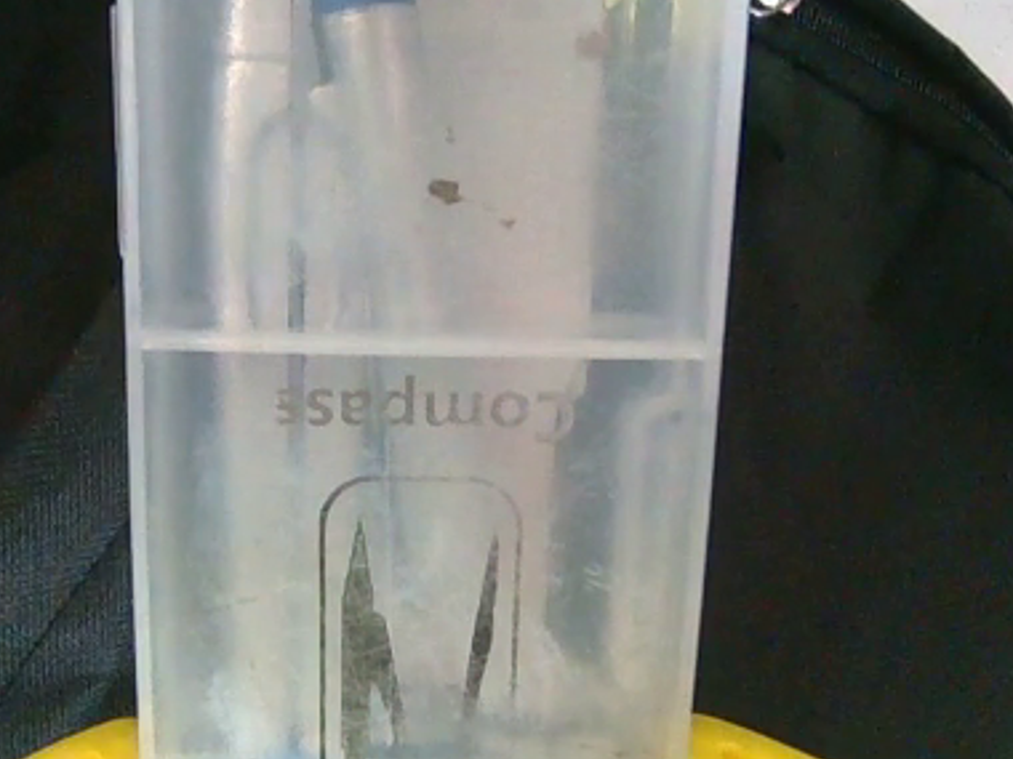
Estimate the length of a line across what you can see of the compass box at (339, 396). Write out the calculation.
Actual span ~ 3.9 cm
Edges: (129, 396), (715, 396)
Span in the image = 715 - 129 = 586 px
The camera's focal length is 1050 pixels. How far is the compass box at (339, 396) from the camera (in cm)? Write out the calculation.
Distance = focal length * actual span / span in the image = 1050 * 3.9 / 586 = 7.0 cm
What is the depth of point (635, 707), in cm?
7.3
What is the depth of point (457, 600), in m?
0.07
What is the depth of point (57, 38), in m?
0.19
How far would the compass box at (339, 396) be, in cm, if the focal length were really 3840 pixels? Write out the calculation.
Distance = focal length * actual span / span in the image = 3840 * 3.9 / 586 = 25.6 cm
